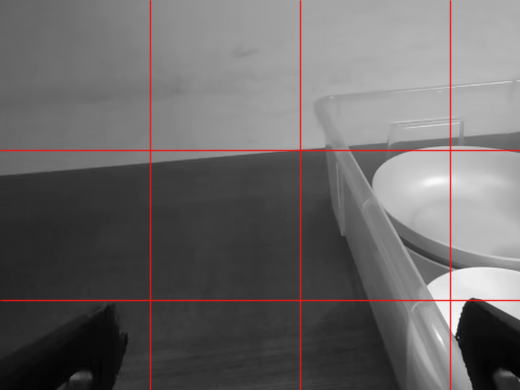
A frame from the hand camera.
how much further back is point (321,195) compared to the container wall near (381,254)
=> approximately 0.301 m
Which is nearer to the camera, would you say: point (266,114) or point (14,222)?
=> point (14,222)
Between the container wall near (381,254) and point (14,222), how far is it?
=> approximately 0.521 m
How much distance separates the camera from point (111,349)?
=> approximately 0.093 m
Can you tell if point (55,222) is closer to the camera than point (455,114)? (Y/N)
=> N
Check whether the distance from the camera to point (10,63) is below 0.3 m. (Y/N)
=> N
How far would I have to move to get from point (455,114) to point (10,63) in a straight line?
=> approximately 0.657 m
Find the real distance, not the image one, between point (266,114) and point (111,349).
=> approximately 0.543 m
